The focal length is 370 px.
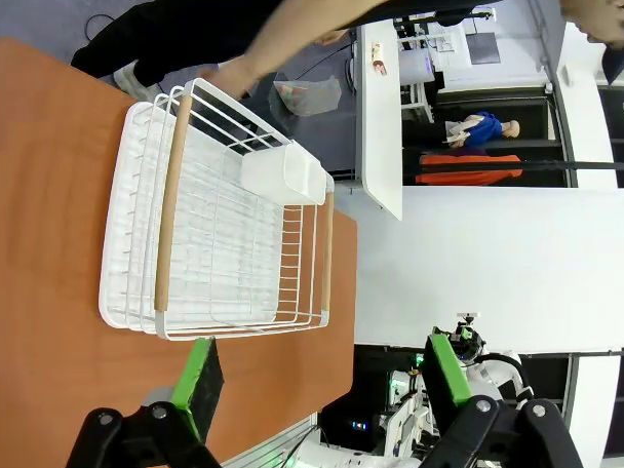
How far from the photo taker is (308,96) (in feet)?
5.367

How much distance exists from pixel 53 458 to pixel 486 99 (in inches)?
226.49

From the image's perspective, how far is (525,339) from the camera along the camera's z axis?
155.8cm

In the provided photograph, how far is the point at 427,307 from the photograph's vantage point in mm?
1768

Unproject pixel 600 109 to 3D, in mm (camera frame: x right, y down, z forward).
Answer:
(3843, -1697, 3691)

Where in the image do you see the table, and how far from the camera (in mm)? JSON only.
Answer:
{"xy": [41, 196], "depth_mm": 348}

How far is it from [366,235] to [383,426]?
109.6 cm

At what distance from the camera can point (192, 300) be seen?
0.564m

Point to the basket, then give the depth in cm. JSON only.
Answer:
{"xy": [221, 242], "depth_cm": 63.9}

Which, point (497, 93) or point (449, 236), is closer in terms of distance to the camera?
point (449, 236)

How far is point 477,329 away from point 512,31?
191.20 inches

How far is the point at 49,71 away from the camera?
34.2cm

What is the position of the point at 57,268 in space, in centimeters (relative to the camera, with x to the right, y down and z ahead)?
(-29.9, 3.9, 36.6)

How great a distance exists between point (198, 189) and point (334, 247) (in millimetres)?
560

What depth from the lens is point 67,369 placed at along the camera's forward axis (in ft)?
1.181

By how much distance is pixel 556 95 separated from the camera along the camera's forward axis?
428.0 cm

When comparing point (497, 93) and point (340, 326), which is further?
point (497, 93)

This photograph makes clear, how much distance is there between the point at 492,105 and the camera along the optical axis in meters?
4.748

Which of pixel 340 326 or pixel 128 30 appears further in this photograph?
pixel 340 326
